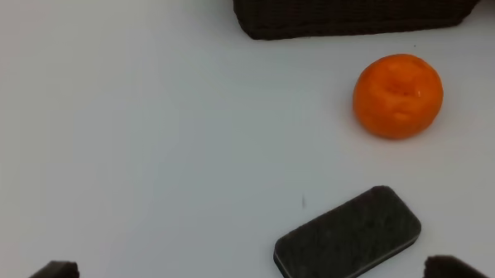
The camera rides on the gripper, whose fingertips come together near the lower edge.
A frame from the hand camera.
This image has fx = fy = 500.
fingertip approach distance the orange	302 millimetres.
the eraser sideways correction	81 millimetres to the right.
TCP advance needed to reach the eraser	219 millimetres.
L/R of the orange w.r.t. gripper	Right.
